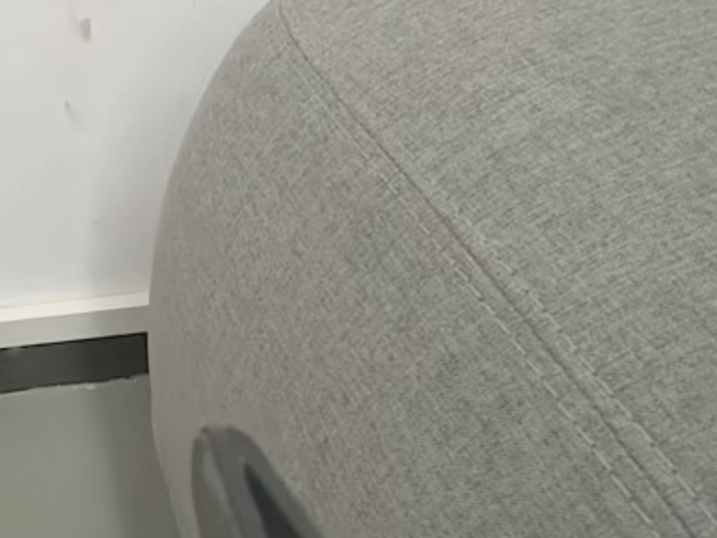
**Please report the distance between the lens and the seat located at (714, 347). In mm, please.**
Somewhere near 196 mm.

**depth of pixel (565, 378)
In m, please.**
Pixel (565, 378) sits about 0.202 m away.

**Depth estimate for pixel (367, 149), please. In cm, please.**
Estimated at 27.3 cm.

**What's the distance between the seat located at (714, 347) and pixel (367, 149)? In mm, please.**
About 111 mm.

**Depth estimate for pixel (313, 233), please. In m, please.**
Roughly 0.274 m from the viewpoint.

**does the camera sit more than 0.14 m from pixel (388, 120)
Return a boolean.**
True

